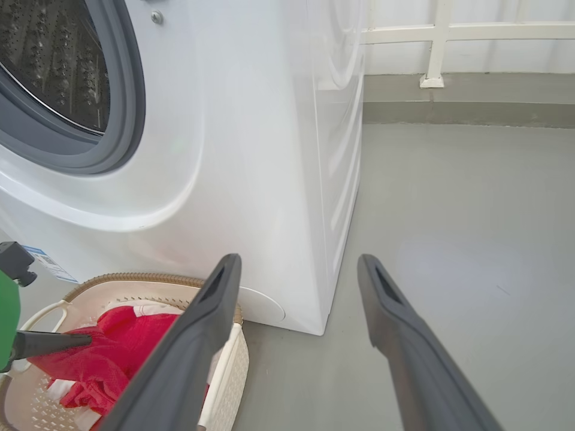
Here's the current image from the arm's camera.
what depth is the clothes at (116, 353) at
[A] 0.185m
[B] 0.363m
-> B
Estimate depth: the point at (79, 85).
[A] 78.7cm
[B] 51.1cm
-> B
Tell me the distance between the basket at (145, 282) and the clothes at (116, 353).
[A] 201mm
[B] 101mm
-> B
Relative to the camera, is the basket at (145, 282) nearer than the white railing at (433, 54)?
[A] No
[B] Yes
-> B
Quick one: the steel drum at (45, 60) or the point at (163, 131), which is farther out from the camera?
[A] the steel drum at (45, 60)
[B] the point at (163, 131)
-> A
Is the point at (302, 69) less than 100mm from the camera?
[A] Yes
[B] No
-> B
